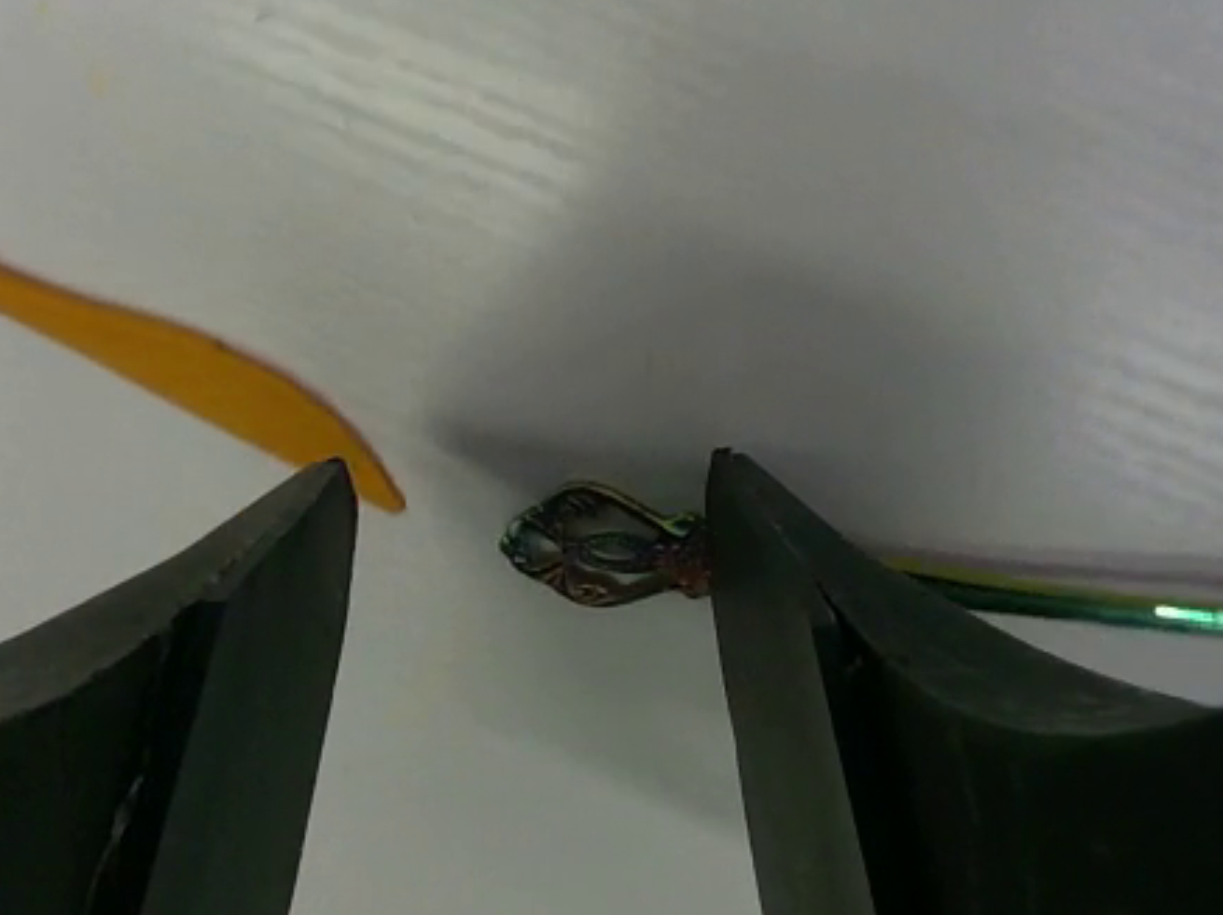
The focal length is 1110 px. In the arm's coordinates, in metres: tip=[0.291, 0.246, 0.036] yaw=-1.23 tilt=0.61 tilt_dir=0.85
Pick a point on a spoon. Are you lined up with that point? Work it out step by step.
Spoon: pixel (605, 552)
Spot straight below the gripper: (554, 448)
Gap right in the image ≈ 0.008 m
Gap up in the image ≈ -0.016 m
Image right, in the arm's axes = (cos(yaw), sin(yaw)) = (cos(-1.23), sin(-1.23)) = (0.334, -0.942)
Image up, in the arm's axes = (-sin(yaw), cos(yaw)) = (0.942, 0.334)
Move = gap right × image right + gap up × image up = 0.008 × (0.334, -0.942) + (-0.016) × (0.942, 0.334) = (-0.012, -0.013) m
Target = tip + move = (0.291, 0.246) + (-0.012, -0.013) = (0.279, 0.233) m
Distance to move = √((-0.012)² + (-0.013)²) = 0.018 m
Lined up (within 0.02 m)? 0.018 < 0.02, so yes
